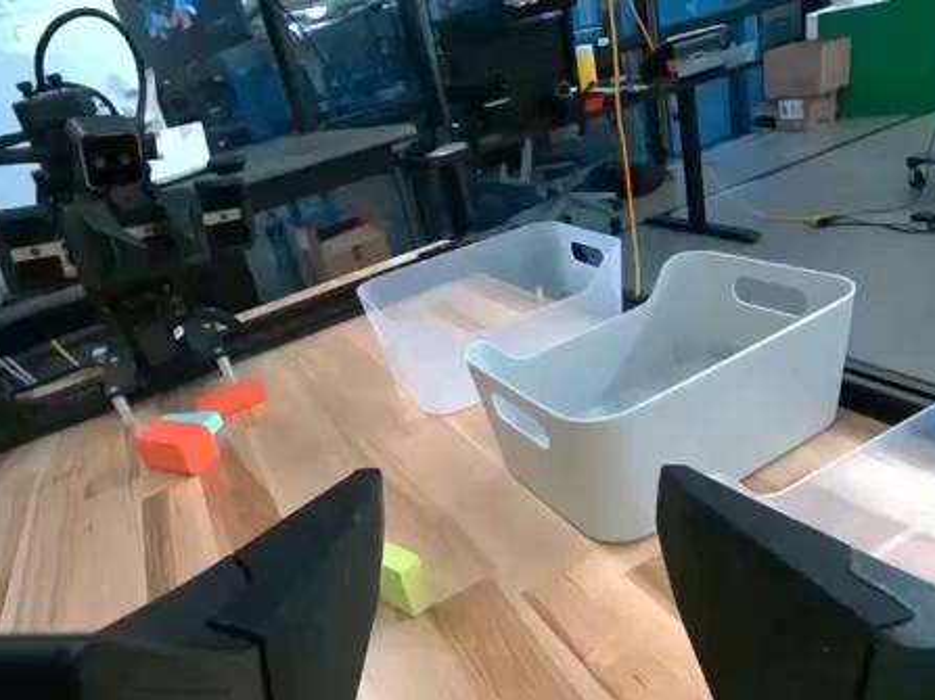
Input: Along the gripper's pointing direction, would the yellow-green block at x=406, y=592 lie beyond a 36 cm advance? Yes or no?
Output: No
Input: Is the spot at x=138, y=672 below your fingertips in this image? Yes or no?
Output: Yes
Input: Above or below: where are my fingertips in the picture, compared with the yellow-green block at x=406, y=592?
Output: Above
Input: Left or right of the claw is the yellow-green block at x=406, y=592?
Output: Left
